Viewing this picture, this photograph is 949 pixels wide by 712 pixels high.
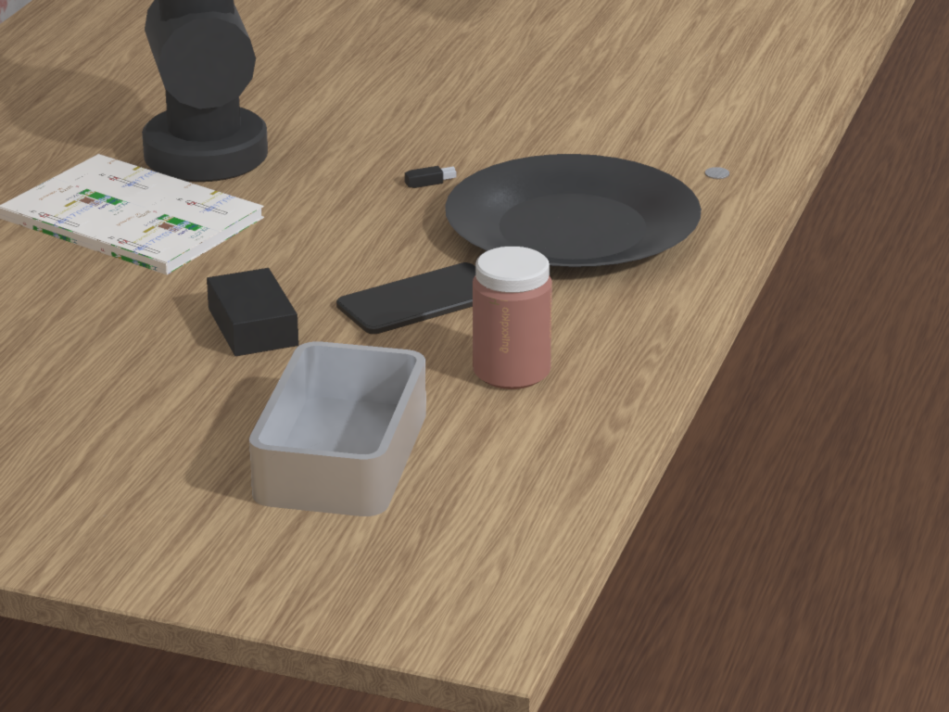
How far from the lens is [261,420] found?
6.973 ft

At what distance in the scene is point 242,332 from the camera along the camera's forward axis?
2.322 meters

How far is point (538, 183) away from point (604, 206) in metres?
0.078

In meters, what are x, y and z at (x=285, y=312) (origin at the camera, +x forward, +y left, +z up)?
(2.333, 0.172, 0.039)

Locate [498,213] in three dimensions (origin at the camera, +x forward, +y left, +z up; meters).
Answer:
(2.576, -0.024, 0.143)

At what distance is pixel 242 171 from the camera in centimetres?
266.2

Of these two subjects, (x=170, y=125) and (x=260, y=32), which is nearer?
(x=170, y=125)

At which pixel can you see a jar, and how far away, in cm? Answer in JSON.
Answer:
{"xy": [512, 317], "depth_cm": 223.7}

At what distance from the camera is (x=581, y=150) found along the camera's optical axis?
2720 mm

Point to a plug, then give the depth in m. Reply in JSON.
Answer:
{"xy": [428, 176], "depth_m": 2.638}

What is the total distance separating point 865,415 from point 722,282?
126.3 centimetres

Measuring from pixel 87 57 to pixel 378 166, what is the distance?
455 millimetres

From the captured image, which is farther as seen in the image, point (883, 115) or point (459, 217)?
point (883, 115)

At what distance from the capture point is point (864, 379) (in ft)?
12.335

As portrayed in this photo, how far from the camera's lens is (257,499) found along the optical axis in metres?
2.115

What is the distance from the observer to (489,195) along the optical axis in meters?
2.597

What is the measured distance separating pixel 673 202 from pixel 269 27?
26.52 inches

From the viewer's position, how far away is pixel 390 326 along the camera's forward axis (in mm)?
2371

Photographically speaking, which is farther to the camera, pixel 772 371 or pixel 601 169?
pixel 772 371
